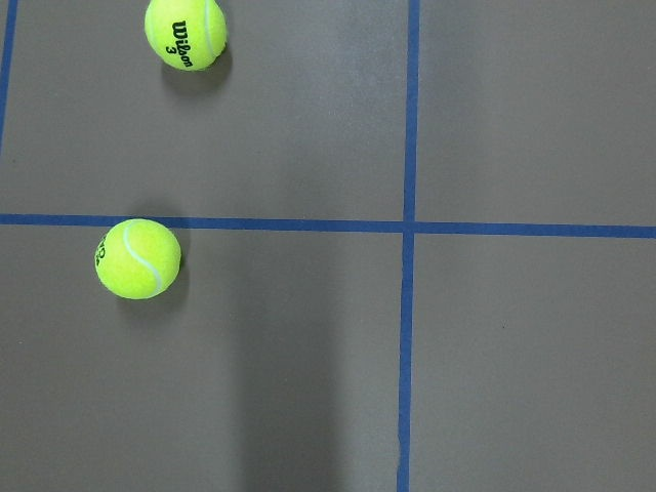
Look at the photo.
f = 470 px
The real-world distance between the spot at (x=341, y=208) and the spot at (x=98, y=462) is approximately 31.8 cm.
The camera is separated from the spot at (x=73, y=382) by 43.5 cm.
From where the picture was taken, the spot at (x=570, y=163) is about 40.8 cm away.
